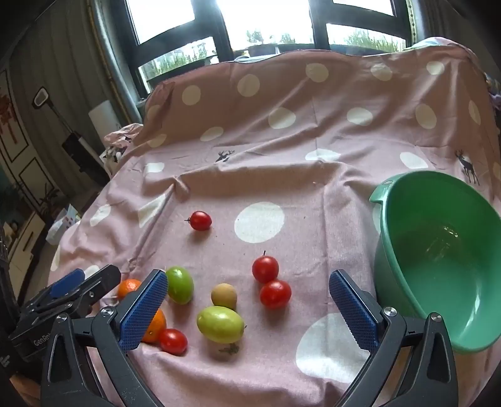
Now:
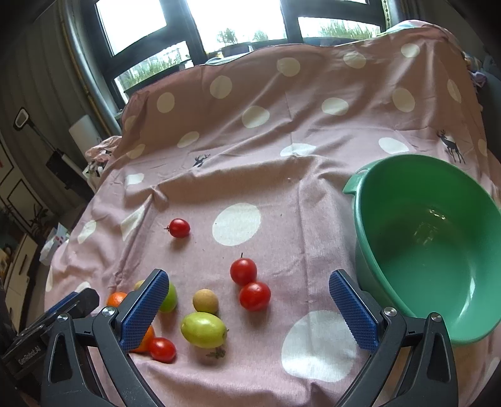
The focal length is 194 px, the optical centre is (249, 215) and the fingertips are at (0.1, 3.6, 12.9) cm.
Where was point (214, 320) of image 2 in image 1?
[233, 315]
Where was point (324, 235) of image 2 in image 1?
[347, 240]
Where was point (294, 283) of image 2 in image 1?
[315, 284]
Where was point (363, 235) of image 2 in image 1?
[389, 241]
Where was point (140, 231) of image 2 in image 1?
[158, 219]
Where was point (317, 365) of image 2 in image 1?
[331, 365]
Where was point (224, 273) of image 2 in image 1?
[245, 269]
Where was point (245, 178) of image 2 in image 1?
[270, 178]
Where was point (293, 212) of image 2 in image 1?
[316, 215]
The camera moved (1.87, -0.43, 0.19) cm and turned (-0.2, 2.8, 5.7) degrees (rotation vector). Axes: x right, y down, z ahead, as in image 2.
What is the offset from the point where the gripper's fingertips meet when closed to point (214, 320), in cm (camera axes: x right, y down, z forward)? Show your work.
In image 1: (233, 315)
Lens distortion: too large to triangulate
Depth ≈ 15.3 cm
Right of the camera ≈ -3.1 cm
Down from the camera ≈ 9.4 cm
Offset = (right, down, depth) − fingertips = (-3.1, 9.4, 15.3) − (0.1, 3.6, 12.9) = (-3.2, 5.8, 2.4) cm
If I closed now, would that point be between the fingertips? no
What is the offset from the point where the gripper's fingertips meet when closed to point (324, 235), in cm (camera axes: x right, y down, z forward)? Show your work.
In image 1: (347, 240)
Lens distortion: too large to triangulate
Depth ≈ 18.2 cm
Right of the camera ≈ 7.4 cm
Down from the camera ≈ 2.0 cm
Offset = (right, down, depth) − fingertips = (7.4, 2.0, 18.2) − (0.1, 3.6, 12.9) = (7.3, -1.6, 5.3) cm
If I closed now, would that point be between the fingertips? no
